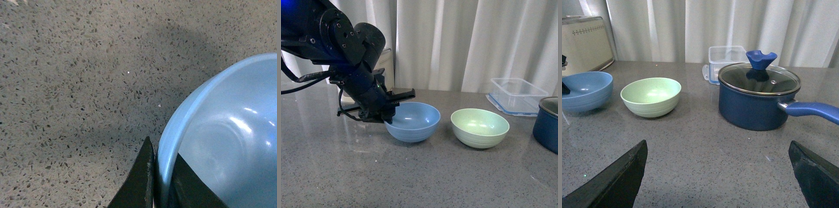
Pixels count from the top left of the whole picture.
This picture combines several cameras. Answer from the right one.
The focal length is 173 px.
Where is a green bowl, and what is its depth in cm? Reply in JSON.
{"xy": [650, 96], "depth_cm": 44.0}
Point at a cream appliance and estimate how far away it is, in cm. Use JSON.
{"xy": [586, 44], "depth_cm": 56.9}
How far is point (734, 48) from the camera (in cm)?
68.4
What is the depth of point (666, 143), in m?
0.315
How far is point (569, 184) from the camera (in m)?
0.244
